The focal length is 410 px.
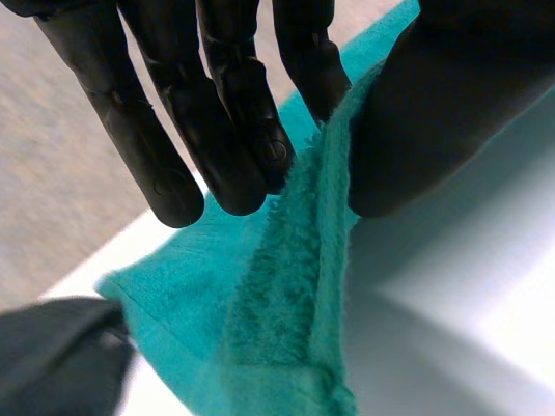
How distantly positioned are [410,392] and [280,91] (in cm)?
60.5

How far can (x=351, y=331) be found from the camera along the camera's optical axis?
0.182 metres

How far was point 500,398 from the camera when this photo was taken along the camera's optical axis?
0.129 metres

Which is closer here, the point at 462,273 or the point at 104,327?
the point at 462,273

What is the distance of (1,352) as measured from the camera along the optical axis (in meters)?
0.297

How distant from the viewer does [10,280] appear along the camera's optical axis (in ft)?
1.899

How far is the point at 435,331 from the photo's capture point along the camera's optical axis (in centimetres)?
16.1

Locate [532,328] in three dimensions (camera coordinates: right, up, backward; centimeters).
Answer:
(9.1, -4.3, -14.1)

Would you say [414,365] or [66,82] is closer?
[414,365]

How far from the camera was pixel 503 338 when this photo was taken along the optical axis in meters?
0.144

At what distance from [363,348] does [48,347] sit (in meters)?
0.226

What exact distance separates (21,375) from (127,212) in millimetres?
388

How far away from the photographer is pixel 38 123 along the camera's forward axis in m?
0.557

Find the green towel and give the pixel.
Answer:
(293, 309)

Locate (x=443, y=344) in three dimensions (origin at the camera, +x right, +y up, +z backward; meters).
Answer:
(0.064, -0.053, -0.154)

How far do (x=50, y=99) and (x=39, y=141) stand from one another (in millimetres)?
59

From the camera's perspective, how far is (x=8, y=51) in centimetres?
52.9

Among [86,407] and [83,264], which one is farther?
[83,264]
